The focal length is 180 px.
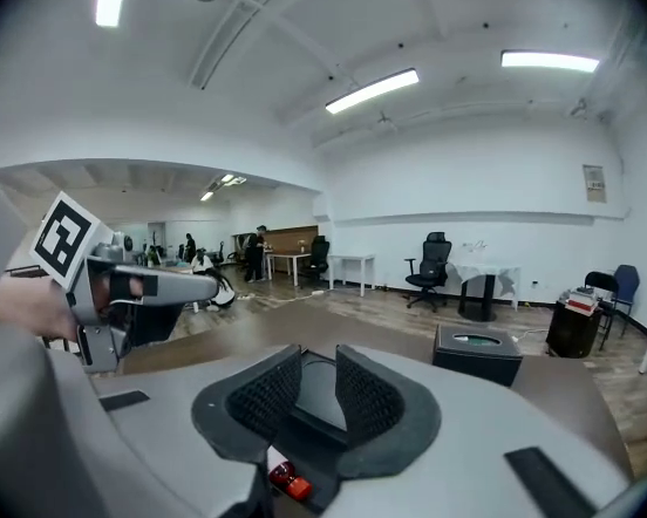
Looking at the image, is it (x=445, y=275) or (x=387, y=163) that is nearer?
(x=445, y=275)

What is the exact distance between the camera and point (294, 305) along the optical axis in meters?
0.923

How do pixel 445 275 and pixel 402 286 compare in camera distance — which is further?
pixel 402 286

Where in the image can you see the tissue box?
(477,353)

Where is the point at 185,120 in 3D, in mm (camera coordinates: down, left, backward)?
(-2000, 1949, -1745)

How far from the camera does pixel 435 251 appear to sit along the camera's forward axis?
2.763m

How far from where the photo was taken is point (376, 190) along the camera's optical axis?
3571mm

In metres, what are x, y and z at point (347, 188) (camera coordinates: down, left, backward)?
(-1.661, -0.568, -3.988)

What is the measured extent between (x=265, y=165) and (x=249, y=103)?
1.249 metres

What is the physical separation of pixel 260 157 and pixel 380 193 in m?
2.455

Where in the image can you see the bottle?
[284, 477]

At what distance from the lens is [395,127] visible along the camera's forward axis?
9.529 feet

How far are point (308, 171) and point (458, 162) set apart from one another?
3014mm

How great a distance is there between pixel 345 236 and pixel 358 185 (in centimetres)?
120.8

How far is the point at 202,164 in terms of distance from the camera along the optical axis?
6.735ft

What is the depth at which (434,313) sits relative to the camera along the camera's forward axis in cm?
244.3

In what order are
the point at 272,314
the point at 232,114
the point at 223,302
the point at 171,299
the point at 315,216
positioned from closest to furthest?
the point at 171,299 → the point at 272,314 → the point at 232,114 → the point at 223,302 → the point at 315,216

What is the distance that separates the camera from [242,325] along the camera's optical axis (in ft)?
2.291

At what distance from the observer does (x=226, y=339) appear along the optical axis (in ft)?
1.904
